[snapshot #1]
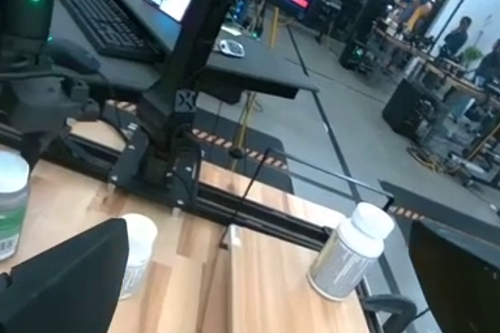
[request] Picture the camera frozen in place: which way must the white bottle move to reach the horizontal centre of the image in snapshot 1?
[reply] Left.
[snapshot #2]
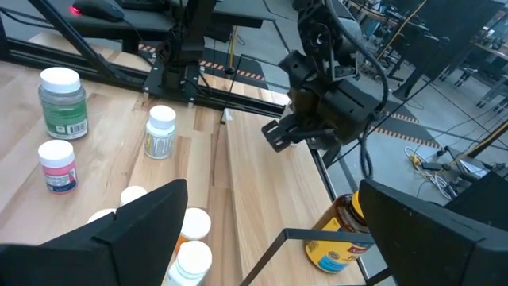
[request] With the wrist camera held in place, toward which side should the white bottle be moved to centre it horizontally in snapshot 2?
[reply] Right.
